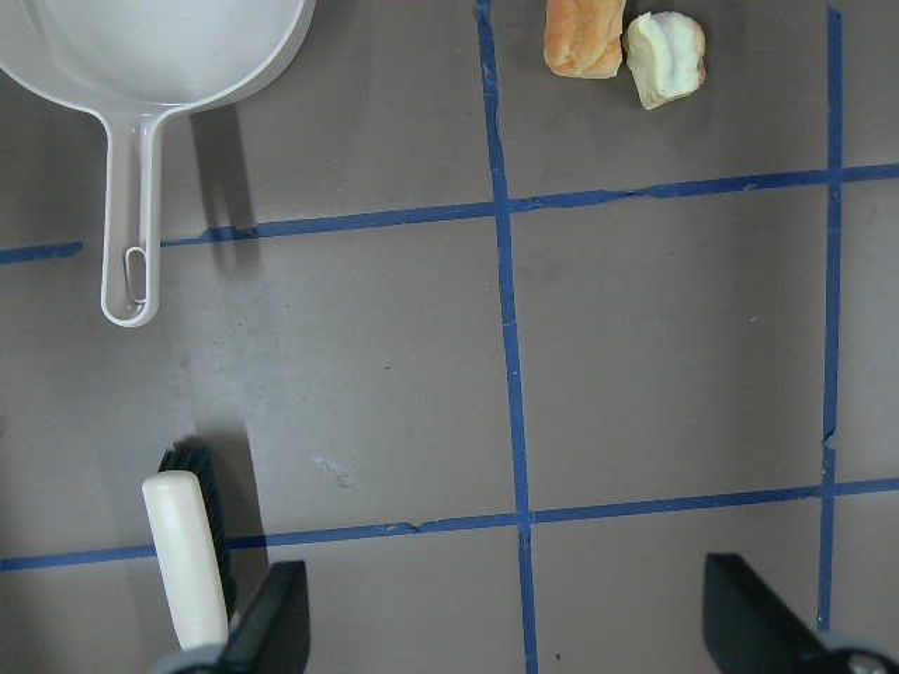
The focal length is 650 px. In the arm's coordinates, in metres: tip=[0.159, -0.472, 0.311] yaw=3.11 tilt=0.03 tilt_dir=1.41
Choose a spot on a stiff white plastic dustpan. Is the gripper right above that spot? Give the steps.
Stiff white plastic dustpan: at (135, 63)
Where the gripper would land: (471, 355)
Error right in the image ≈ -0.225 m
Error up in the image ≈ 0.210 m
Image right, in the arm's axes = (cos(yaw), sin(yaw)) = (cos(3.11), sin(3.11)) = (-1.000, 0.032)
Image up, in the arm's axes = (-sin(yaw), cos(yaw)) = (-0.032, -1.000)
Move = error right × image right + error up × image up = -0.225 × (-1.000, 0.032) + 0.210 × (-0.032, -1.000) = (0.218, -0.217) m
New position = tip + move = (0.159, -0.472) + (0.218, -0.217) = (0.377, -0.689) m
Length of the move = √(0.218² + (-0.217)²) = 0.308 m
Lined up (within 0.02 m)? 0.308 ≥ 0.02, so no
